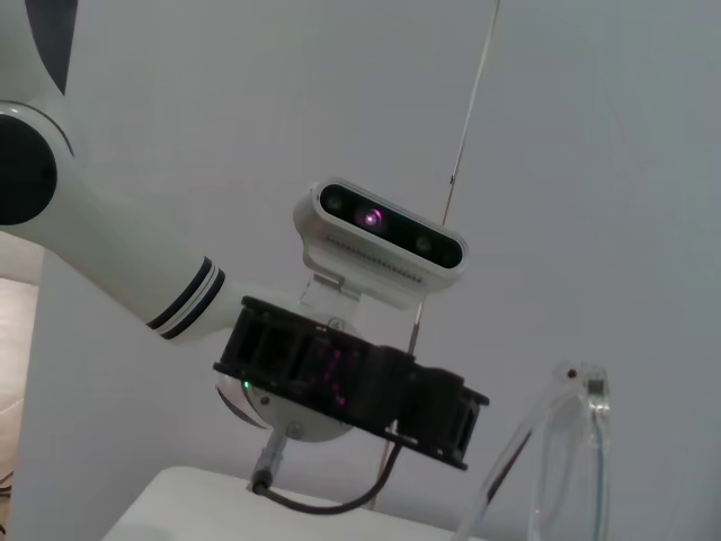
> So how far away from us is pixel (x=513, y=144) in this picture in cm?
~69.7 cm
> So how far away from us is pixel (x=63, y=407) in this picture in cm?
~73.4 cm
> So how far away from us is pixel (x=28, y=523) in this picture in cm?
~75.3 cm
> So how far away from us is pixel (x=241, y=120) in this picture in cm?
~69.5 cm
